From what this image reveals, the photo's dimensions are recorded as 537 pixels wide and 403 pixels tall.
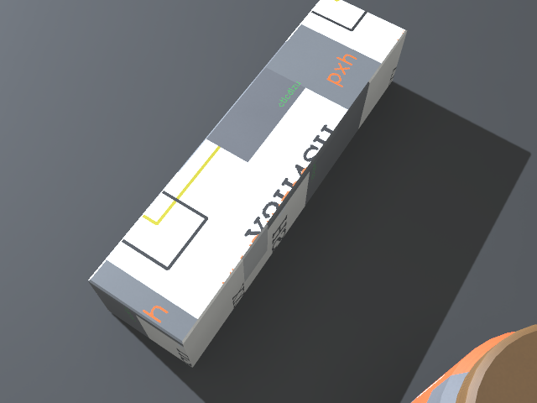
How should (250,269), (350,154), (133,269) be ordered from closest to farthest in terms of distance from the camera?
(133,269), (250,269), (350,154)

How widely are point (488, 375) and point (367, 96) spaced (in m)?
0.17

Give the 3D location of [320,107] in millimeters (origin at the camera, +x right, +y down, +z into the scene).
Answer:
(24, -43, 288)

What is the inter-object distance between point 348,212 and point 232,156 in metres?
0.07

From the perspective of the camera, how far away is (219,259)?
252mm

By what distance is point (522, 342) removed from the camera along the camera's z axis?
174mm

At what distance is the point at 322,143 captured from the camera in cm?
27.9

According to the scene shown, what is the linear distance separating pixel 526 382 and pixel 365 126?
0.19m

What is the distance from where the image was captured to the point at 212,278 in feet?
0.81

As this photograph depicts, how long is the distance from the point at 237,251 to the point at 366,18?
0.14 metres

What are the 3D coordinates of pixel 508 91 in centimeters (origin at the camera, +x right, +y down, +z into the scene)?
(13.2, -6.0, 34.3)

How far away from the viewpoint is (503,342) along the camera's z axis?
6.89 inches

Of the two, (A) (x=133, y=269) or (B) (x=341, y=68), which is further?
(B) (x=341, y=68)

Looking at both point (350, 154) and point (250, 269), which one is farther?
point (350, 154)

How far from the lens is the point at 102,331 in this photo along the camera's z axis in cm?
27.9

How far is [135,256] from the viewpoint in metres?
0.25

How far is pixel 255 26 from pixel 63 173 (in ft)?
0.45

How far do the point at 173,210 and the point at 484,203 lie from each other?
155mm

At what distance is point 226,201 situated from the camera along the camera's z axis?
26.4 centimetres

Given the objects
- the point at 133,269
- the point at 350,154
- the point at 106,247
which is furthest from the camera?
the point at 350,154

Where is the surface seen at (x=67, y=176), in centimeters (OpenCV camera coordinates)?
(-10.1, -1.2, 31.5)

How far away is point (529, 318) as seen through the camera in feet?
0.93
